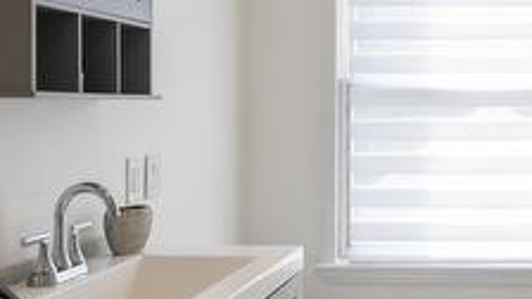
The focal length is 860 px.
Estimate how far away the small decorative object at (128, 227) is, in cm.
201.2
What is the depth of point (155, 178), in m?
2.396
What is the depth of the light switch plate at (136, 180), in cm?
224.8
